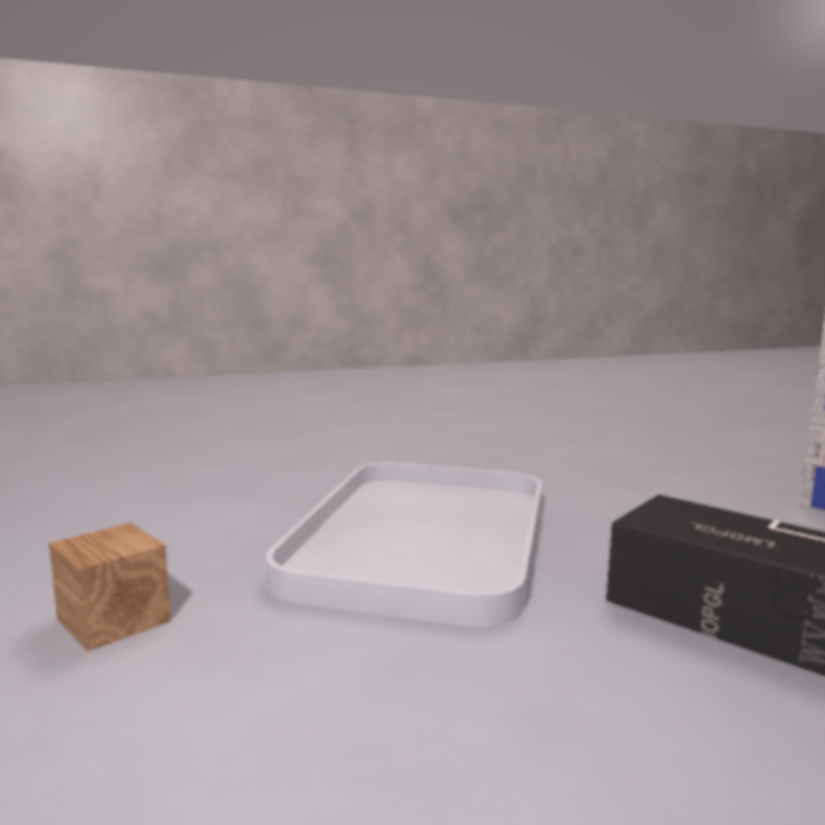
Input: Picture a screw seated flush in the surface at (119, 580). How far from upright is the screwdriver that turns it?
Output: approximately 90°
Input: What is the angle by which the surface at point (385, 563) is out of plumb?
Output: approximately 90°
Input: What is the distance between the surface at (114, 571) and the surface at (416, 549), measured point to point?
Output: approximately 164 mm
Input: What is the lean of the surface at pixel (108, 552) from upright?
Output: approximately 88°
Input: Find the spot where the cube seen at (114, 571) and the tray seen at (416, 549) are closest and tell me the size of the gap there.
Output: approximately 50 mm
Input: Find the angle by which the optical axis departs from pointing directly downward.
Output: approximately 78°
